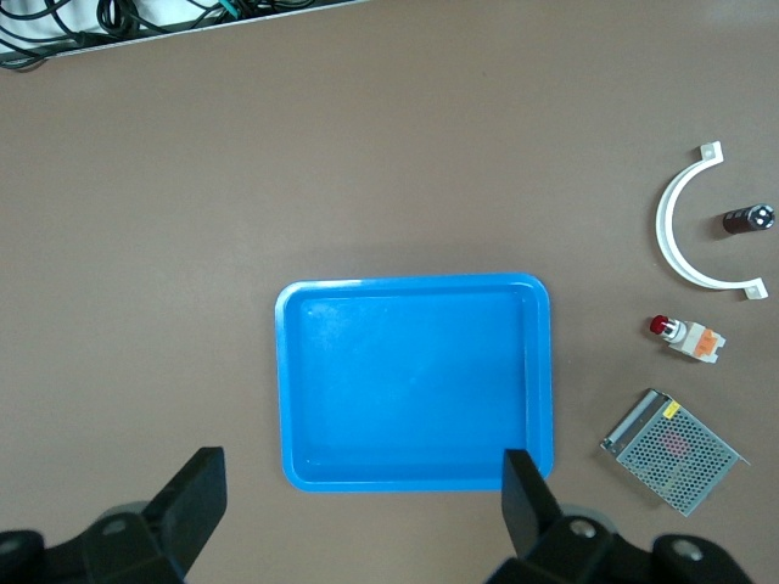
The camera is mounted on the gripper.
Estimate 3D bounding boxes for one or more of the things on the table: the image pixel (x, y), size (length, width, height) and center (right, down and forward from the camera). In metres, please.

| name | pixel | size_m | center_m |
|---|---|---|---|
| metal power supply | [659, 441] | [0.120, 0.098, 0.042] | [0.337, 0.191, 0.567] |

